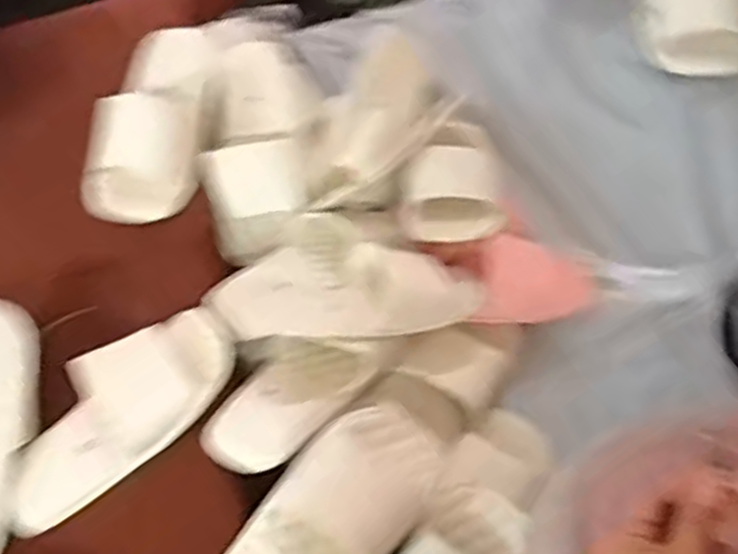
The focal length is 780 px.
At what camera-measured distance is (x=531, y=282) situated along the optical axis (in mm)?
781

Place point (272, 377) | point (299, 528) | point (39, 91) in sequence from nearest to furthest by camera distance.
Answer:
point (299, 528) < point (272, 377) < point (39, 91)

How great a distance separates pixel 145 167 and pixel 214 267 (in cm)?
12.3

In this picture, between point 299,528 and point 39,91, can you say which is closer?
point 299,528

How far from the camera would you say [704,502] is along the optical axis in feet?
1.364

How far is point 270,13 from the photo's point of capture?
1088mm

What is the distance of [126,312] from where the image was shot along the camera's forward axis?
2.562ft

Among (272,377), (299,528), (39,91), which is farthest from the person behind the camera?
(39,91)

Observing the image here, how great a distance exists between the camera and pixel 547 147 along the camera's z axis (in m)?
0.897

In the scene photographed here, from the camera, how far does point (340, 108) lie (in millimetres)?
896

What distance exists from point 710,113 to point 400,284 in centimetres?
47.2

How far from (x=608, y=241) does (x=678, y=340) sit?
16.6 centimetres

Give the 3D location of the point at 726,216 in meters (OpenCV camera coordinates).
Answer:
(0.392, -0.064, 0.820)

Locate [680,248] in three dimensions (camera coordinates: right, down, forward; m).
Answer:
(0.343, -0.029, 0.825)

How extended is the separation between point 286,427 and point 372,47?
1.693 feet

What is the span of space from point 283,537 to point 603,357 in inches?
14.07

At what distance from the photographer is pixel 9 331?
72.8cm

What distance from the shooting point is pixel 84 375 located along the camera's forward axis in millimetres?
730

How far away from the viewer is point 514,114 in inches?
36.58

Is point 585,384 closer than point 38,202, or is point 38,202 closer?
point 585,384

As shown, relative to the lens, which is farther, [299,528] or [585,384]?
[585,384]

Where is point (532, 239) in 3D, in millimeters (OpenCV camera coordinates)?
(174, -37, 803)

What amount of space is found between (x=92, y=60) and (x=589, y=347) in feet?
2.347
